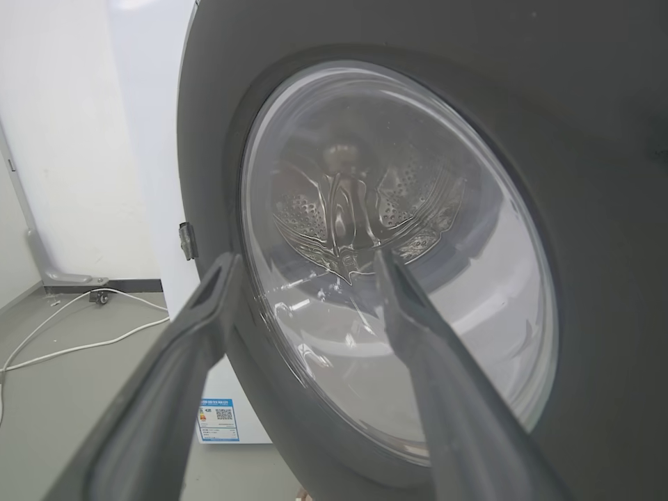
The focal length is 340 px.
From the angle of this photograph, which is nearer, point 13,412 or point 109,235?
point 13,412

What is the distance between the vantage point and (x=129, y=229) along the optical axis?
42.44 inches

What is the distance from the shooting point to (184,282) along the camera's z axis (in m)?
0.48

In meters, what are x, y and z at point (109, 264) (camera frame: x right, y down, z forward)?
(-0.768, 0.047, 1.129)

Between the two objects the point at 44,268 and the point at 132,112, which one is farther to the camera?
the point at 44,268

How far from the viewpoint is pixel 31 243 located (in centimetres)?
105.5

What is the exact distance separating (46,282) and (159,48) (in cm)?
114.1

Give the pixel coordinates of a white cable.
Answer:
[46,355]

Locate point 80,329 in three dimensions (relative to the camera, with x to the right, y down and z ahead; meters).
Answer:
(-0.768, 0.240, 0.993)

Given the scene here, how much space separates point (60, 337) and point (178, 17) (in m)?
1.02

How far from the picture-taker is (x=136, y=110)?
0.38 metres

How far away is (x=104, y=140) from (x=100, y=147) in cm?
2.7

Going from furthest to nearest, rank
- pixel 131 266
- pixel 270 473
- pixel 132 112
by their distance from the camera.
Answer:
pixel 131 266, pixel 270 473, pixel 132 112

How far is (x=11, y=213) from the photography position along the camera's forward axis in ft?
3.19

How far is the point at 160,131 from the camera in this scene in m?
0.39

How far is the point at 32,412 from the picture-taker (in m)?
0.72

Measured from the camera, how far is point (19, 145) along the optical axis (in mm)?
941

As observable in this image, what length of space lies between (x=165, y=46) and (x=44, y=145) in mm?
899
